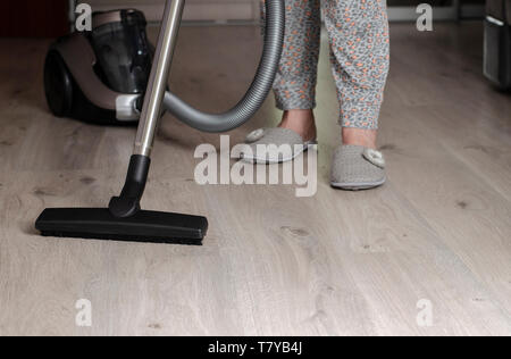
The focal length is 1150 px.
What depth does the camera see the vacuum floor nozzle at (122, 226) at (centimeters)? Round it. The depth is 203 cm.
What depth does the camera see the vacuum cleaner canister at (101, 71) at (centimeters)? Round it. The depth is 269 cm.
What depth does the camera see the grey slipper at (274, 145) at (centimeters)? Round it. The depth is 244 cm.
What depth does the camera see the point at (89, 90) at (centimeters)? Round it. The depth is 270 cm.
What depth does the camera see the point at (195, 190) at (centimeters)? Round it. The depth is 229 cm.
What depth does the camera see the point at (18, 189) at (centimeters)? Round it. The depth is 230 cm.
